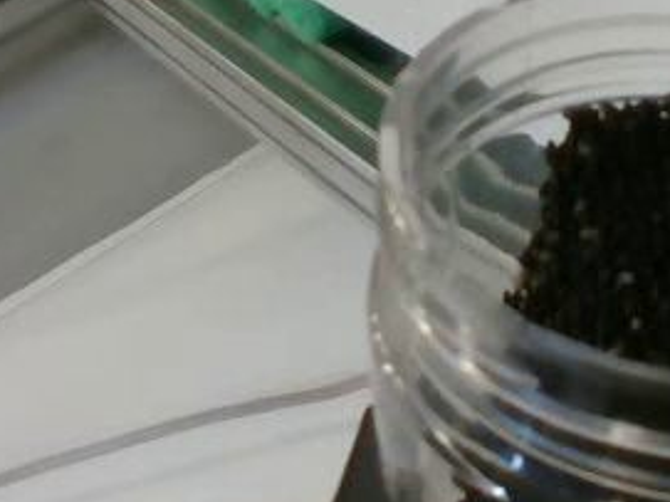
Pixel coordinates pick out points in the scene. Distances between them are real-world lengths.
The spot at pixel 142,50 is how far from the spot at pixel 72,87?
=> 0.059 m
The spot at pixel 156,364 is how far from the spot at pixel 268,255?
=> 0.098 m
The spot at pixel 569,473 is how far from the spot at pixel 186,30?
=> 0.879 m
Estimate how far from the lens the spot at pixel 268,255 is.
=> 0.905 m
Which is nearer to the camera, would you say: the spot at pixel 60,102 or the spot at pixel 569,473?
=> the spot at pixel 569,473
